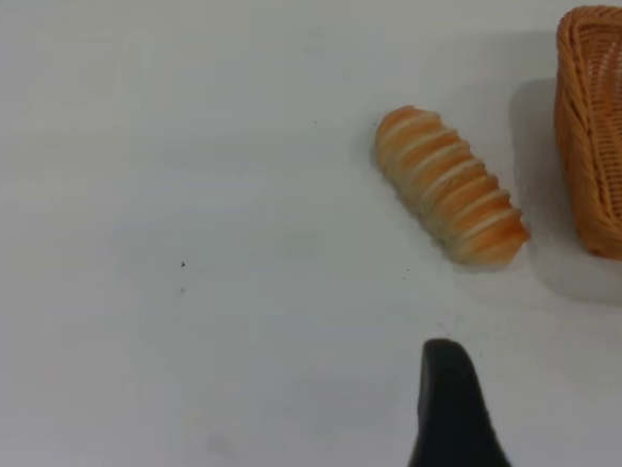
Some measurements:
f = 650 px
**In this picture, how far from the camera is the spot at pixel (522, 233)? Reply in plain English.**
It's about 45.9 cm away.

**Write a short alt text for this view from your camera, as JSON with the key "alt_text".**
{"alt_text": "A ridged bread roll on a pale surface beside a brown woven basket, with a dark gripper finger at the bottom"}

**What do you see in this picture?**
A golden-brown ridged bread roll lies on a whitish surface near the edge of a brown woven basket, with a dark finger-like shape reaching in from the bottom.

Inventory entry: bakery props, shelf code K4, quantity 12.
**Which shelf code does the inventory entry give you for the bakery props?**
Shelf code K4

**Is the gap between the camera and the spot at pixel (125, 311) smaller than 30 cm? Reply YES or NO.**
NO

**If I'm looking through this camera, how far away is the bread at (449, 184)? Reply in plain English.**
47.0 cm, roughly.

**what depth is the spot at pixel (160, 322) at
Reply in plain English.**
The spot at pixel (160, 322) sits about 46.6 cm away.

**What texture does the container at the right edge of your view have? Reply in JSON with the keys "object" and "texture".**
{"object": "basket", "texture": "woven"}

